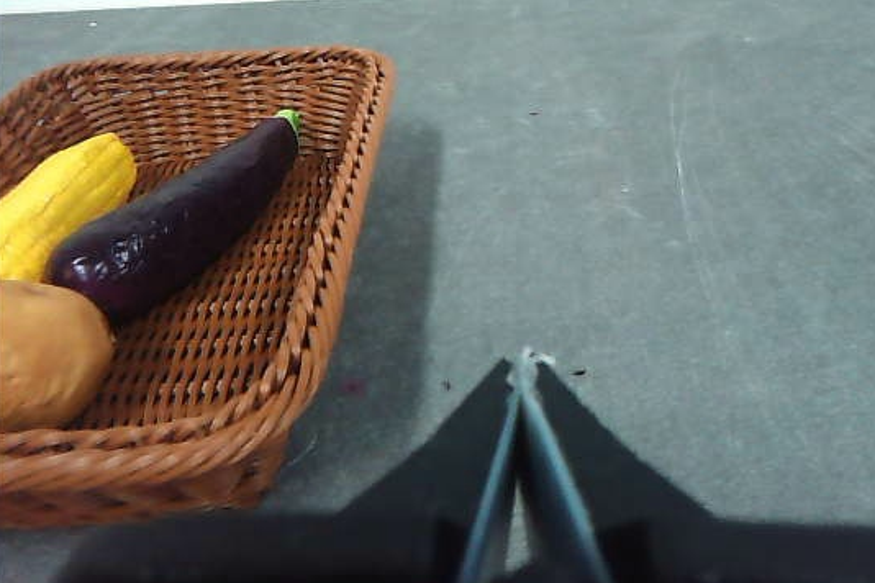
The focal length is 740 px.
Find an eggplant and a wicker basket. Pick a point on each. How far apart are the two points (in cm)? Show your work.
Eggplant: pixel (135, 254), depth ≈ 28.1 cm
Wicker basket: pixel (212, 380), depth ≈ 27.7 cm
Gap across the image ≈ 5.6 cm
Depth gap = 28.1 - 27.7 = 0.4 cm
Straight-line distance = √(gap across the image² + depth gap²) = √(5.6² + 0.4²) = 5.6 cm
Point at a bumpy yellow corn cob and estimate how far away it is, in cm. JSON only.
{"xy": [84, 180], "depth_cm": 32.8}
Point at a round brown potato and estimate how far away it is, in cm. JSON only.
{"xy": [54, 341], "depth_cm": 23.2}
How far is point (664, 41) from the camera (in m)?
0.60
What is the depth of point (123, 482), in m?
0.18
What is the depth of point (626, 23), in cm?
64.4
